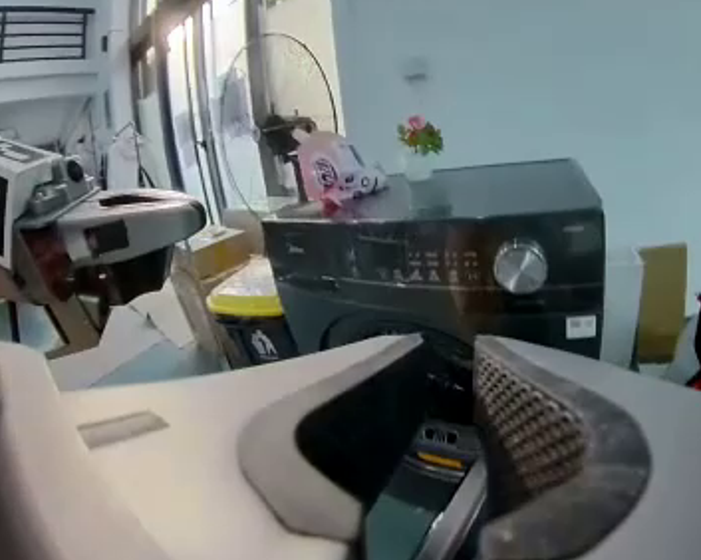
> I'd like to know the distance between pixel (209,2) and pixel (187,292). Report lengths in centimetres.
About 227.7 cm.
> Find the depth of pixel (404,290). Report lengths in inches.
Depth: 17.2 in.
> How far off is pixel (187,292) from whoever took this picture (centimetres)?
It's 154.3 cm away.
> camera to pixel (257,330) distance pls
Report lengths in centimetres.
103.8 cm from the camera.
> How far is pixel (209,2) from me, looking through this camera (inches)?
The depth is 72.0 in.
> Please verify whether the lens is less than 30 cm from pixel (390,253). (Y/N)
N.
